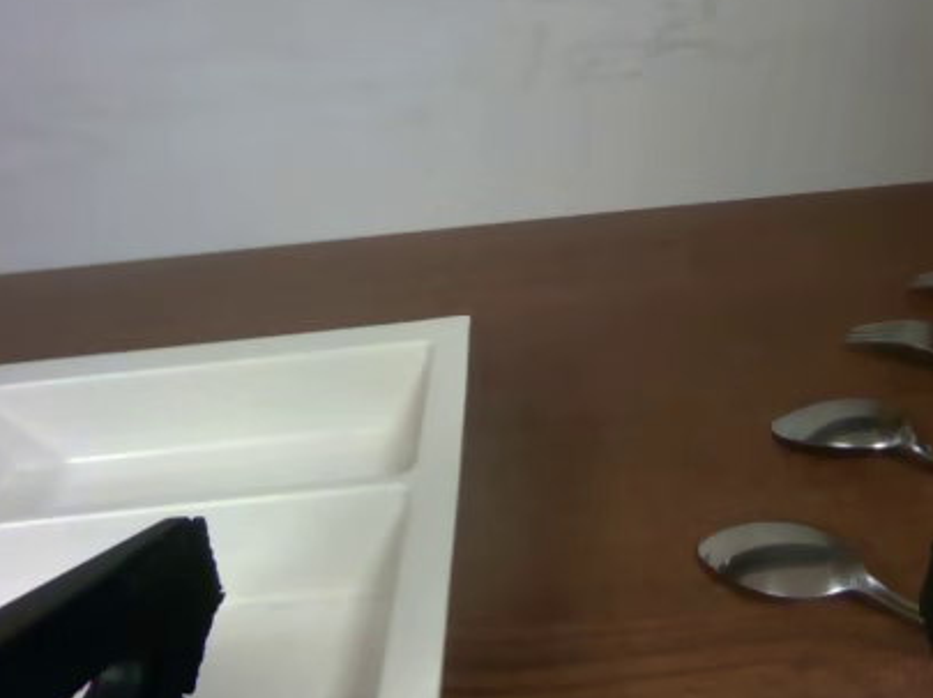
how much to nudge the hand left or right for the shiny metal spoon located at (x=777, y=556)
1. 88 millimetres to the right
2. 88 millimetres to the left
1.

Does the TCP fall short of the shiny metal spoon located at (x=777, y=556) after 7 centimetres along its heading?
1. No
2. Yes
2.

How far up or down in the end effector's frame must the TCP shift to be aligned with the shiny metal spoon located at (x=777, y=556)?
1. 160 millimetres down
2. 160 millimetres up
1.

